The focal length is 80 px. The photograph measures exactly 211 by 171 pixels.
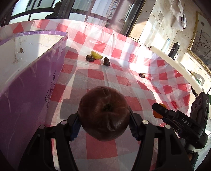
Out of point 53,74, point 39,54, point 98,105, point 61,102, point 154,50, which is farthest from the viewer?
point 154,50

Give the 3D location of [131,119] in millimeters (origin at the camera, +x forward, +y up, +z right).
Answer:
(86, -38, 31)

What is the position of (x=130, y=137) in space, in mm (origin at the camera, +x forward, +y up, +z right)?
(147, -111, 56)

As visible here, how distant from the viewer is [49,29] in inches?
9.61

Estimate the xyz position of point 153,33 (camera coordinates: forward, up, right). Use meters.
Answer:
(0.530, 0.487, 0.448)

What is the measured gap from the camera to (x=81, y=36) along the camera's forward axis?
0.32 m

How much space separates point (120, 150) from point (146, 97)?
0.23 meters

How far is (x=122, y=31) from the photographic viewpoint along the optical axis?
587 millimetres

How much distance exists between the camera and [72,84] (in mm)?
208

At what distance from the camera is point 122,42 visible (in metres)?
0.39

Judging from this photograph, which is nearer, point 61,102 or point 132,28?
point 61,102

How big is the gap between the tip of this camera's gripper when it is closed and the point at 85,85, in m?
0.11

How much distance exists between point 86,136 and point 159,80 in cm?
50.1

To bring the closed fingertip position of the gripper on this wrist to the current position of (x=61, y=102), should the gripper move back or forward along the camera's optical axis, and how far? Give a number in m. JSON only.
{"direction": "forward", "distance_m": 0.026}

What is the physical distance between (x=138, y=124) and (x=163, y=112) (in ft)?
0.36

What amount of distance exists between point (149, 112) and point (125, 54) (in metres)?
0.35

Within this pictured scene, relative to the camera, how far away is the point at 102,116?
2.72 inches

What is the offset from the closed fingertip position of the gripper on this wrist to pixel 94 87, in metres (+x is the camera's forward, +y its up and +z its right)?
(0.100, 0.033, -0.031)

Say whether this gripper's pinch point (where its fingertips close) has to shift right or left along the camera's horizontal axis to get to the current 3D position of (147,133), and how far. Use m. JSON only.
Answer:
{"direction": "right", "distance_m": 0.038}

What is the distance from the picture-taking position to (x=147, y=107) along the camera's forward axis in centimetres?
24.8

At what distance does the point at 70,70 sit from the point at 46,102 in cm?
16.4

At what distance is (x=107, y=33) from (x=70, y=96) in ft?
1.14

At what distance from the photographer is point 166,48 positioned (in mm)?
568

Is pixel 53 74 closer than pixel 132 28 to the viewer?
Yes

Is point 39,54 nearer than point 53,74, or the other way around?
point 53,74

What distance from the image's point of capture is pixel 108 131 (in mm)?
67

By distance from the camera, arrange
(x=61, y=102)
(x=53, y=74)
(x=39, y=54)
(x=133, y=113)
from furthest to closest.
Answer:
(x=39, y=54) > (x=61, y=102) > (x=53, y=74) > (x=133, y=113)
